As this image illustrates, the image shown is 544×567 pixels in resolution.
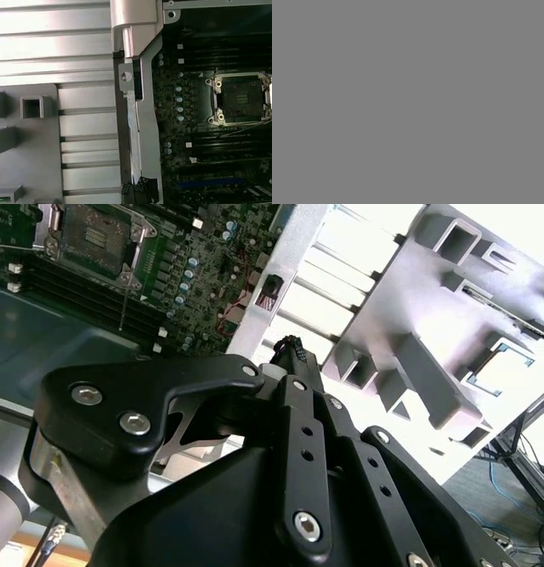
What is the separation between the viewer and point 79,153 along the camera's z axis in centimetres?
37.2

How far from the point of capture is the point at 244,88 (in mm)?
370

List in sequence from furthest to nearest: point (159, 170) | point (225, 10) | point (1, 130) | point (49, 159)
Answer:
point (49, 159)
point (1, 130)
point (225, 10)
point (159, 170)

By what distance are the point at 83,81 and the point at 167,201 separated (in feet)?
0.659

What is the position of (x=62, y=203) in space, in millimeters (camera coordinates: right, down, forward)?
(-108, 148, 365)

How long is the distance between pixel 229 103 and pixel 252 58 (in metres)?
0.073

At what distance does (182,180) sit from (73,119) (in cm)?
17.8

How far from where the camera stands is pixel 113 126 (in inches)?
14.80

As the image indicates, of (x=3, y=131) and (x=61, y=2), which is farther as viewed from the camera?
(x=61, y=2)

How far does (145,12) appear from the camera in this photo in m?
0.208

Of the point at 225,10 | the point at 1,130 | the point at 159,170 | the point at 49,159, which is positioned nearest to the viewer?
the point at 159,170

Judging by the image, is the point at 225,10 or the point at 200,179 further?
the point at 200,179

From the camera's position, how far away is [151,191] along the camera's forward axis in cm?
20.9

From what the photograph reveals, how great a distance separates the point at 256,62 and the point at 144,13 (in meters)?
0.233

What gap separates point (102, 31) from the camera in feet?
1.225

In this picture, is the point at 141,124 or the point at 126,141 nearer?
the point at 141,124

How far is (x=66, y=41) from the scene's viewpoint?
36.9 centimetres

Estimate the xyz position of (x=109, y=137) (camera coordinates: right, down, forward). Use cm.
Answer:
(-4.0, 5.3, 37.6)

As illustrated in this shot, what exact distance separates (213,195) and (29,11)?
14.24 inches

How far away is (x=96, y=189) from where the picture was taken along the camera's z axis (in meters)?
0.373

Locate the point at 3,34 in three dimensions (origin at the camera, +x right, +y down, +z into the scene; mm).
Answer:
(-199, -102, 362)

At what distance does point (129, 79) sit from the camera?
0.223 meters

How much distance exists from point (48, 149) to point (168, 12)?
0.855 feet
